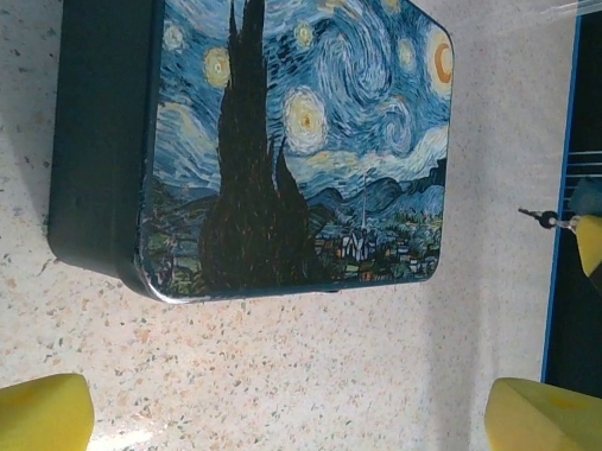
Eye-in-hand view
To point the jaws dead-on at the tin box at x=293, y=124, how much should they move horizontally and vertically in the tool frame (millimeters)? No need to be exact. Reply in plain English.
=> The gripper is lined up with the tin box once it moves 1 mm to the right and 33 mm up.
would 190 mm of forward travel leave the gripper short of the tin box
Answer yes or no.
=> No.
